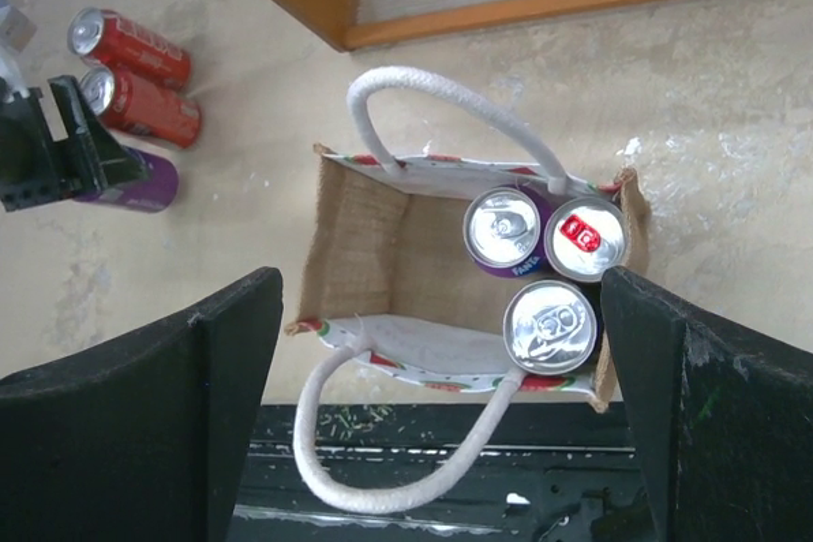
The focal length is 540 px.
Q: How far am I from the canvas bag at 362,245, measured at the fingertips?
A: Distance is 29.1 centimeters.
